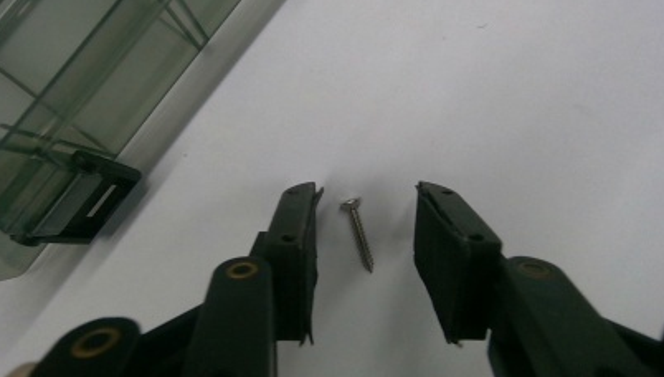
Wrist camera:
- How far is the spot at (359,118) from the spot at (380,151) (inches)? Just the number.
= 0.6
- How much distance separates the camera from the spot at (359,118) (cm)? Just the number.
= 13.9
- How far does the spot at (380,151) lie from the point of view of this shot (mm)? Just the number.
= 137
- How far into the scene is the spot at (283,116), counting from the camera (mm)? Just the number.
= 144
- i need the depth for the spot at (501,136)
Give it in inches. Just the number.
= 5.1
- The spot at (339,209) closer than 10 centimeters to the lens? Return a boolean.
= false
